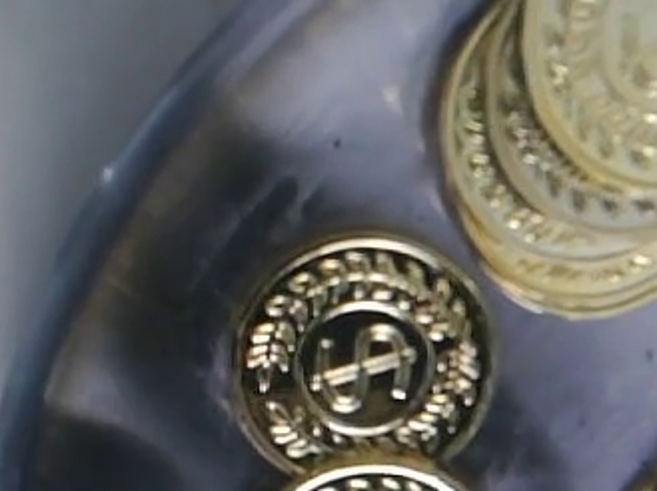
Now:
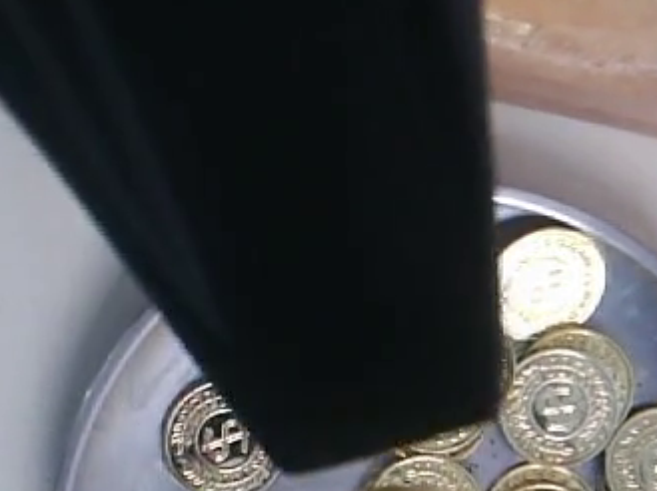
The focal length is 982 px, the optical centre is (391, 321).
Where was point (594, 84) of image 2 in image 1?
out of view
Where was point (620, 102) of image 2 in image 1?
out of view
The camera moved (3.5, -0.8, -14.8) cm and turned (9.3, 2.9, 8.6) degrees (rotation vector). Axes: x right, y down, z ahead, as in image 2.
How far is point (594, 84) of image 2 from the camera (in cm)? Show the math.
Same point in image 1: out of view, so can't triangulate
Estimated depth: about 23.8 cm
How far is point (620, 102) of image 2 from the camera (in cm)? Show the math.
Same point in image 1: out of view, so can't triangulate
Estimated depth: about 25.0 cm
